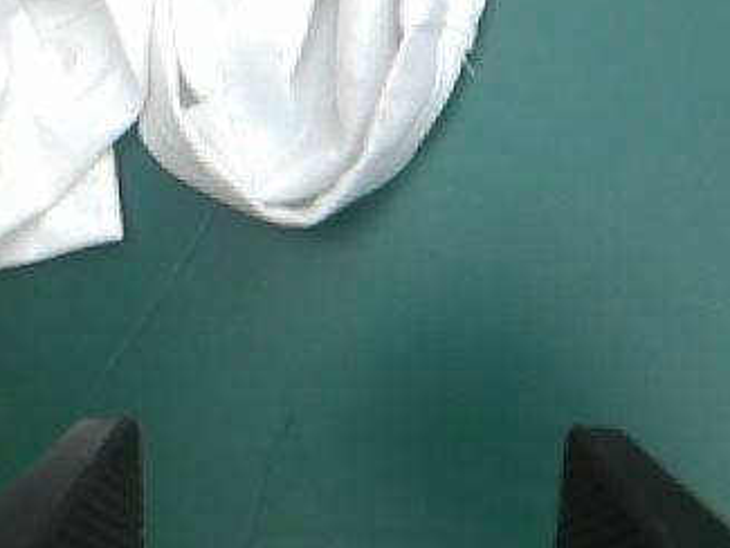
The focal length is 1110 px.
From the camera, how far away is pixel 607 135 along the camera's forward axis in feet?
0.837

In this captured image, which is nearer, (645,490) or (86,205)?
(645,490)

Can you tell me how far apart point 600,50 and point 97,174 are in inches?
4.86

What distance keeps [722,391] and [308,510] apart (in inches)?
3.78

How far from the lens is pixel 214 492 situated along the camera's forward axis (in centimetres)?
26.1

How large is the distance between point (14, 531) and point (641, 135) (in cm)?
19.3

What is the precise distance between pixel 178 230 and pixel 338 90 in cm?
5.1

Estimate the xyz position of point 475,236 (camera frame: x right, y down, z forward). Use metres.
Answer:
(0.025, -0.009, 0.257)

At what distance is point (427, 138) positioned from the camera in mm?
260

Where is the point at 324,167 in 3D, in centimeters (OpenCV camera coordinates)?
(-0.9, -2.5, 25.6)

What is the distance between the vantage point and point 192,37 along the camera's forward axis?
261 mm

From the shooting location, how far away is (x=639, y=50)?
256 mm

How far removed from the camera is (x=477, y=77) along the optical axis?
260mm

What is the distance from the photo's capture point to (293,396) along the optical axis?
0.854 ft

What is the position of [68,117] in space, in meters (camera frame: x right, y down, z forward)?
(-0.072, -0.038, 0.267)

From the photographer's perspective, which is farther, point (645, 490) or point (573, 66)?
point (573, 66)

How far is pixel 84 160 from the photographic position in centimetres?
26.7

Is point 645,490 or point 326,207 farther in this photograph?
point 326,207

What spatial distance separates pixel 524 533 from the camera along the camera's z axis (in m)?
0.252

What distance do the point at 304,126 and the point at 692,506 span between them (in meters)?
0.173
